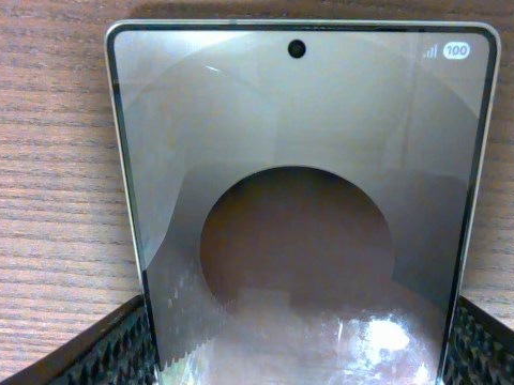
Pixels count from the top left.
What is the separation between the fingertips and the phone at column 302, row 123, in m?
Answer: 0.053 meters.
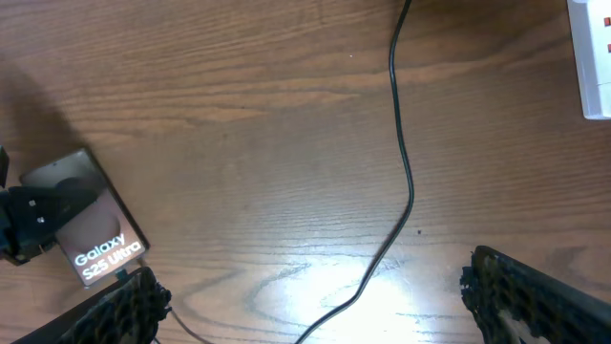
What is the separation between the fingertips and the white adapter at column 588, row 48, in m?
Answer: 0.333 meters.
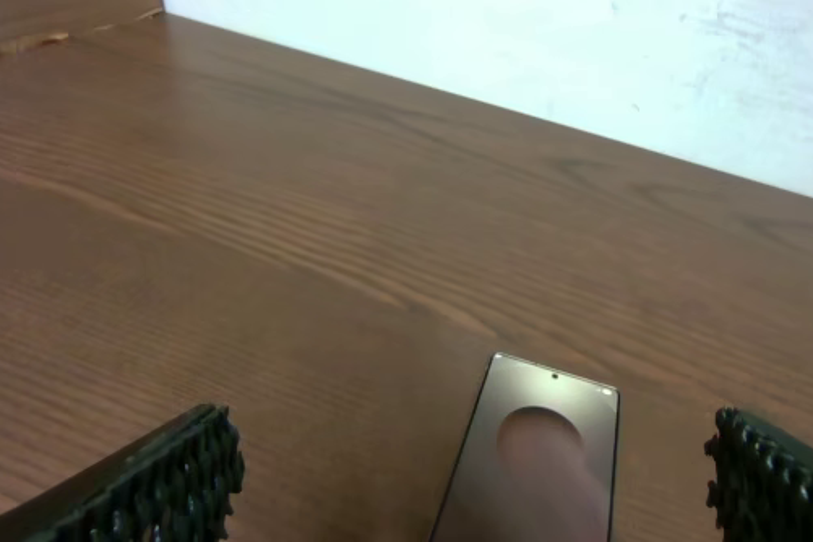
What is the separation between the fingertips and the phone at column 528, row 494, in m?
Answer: 0.175 meters.
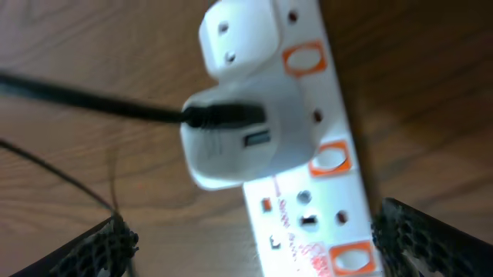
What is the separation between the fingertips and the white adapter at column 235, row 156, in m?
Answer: 0.033 meters.
